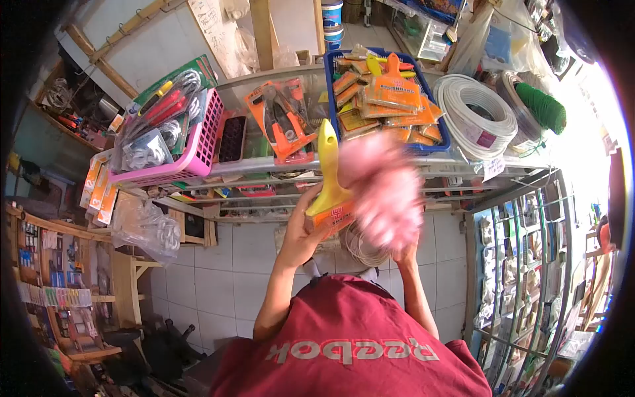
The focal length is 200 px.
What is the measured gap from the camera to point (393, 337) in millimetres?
225

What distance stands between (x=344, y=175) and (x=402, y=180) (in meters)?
0.081

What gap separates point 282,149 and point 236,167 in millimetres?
150

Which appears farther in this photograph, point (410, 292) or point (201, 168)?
point (201, 168)

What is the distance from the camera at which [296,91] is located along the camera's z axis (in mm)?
534

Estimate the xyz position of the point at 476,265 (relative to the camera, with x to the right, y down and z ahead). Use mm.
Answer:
(1269, 525, 1162)

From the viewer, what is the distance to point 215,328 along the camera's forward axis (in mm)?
1349

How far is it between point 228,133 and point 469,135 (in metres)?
0.689

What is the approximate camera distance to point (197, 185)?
0.715m

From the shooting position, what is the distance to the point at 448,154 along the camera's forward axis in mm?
444

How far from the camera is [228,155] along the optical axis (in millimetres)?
581

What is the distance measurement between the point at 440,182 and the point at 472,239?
0.783m

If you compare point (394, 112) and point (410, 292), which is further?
point (410, 292)

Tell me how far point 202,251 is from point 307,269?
0.950 meters

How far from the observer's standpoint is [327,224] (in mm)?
319

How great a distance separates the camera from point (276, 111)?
18.28 inches

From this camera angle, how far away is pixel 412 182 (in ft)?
0.820

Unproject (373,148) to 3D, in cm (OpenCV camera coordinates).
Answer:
(6.5, -5.6, 21.6)

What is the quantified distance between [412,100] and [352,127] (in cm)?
13.6

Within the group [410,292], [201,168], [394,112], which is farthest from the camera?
[201,168]

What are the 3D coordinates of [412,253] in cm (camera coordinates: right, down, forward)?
(21.4, 11.9, 39.8)

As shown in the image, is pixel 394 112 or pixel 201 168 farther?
pixel 201 168

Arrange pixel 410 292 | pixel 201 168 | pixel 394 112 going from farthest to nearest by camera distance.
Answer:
1. pixel 201 168
2. pixel 410 292
3. pixel 394 112
